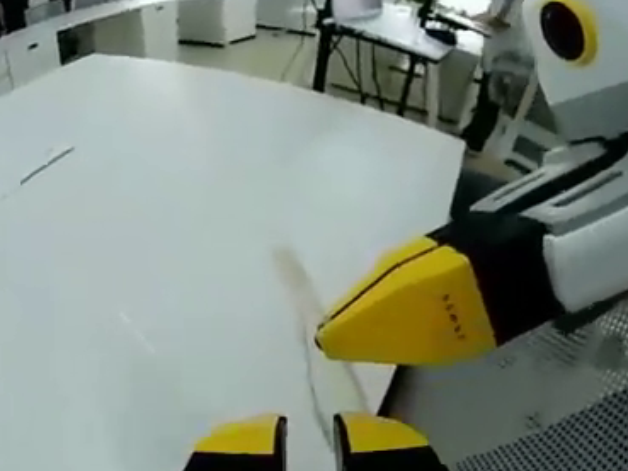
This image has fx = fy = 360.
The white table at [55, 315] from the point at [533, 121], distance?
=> ~177.9 cm
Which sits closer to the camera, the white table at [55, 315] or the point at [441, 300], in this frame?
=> the point at [441, 300]
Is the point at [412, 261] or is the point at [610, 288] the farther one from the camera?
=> the point at [412, 261]
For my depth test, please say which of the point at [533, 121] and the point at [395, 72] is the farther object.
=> the point at [395, 72]
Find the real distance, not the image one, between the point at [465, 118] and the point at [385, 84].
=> ~71.7 cm
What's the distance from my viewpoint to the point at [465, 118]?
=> ~265.6 cm
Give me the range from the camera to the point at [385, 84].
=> ~278.0 cm
